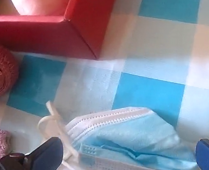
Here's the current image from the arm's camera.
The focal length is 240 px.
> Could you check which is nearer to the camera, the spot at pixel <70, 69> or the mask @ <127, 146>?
The mask @ <127, 146>
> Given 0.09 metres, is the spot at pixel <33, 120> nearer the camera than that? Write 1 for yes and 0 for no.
0
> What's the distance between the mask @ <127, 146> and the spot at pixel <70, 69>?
0.095 metres
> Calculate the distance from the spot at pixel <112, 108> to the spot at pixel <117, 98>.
0.009 metres
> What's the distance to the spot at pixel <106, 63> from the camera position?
0.212 metres
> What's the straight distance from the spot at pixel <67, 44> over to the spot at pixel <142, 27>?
0.070 metres
